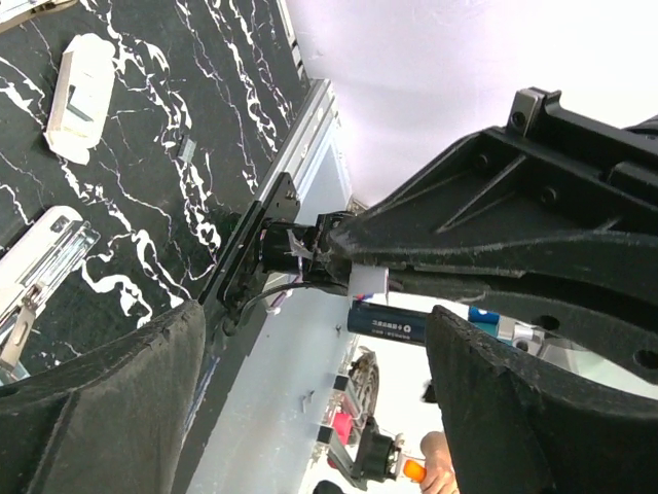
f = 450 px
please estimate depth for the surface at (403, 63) Approx. 61.7 centimeters
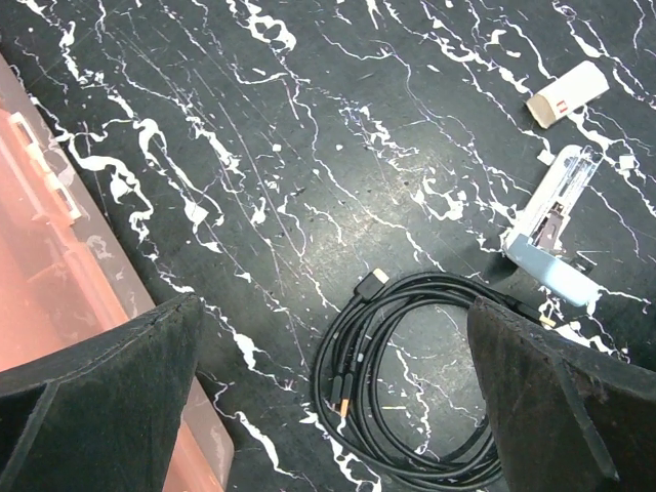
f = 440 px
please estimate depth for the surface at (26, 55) Approx. 35.6 centimeters
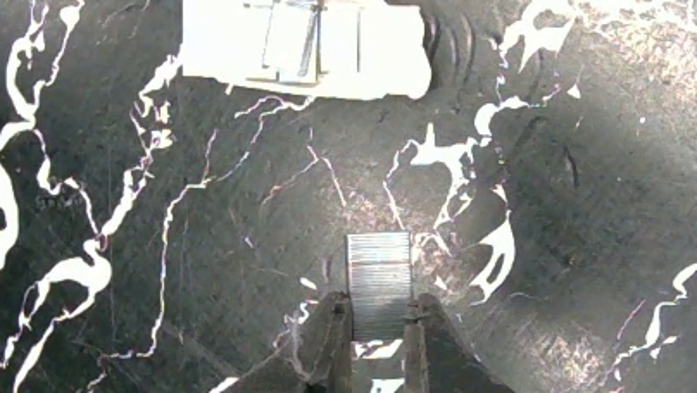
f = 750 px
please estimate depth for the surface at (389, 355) Approx. 25.6 centimeters
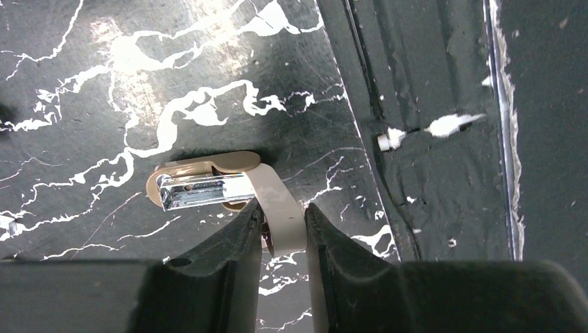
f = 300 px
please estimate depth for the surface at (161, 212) Approx. 20.3 centimeters
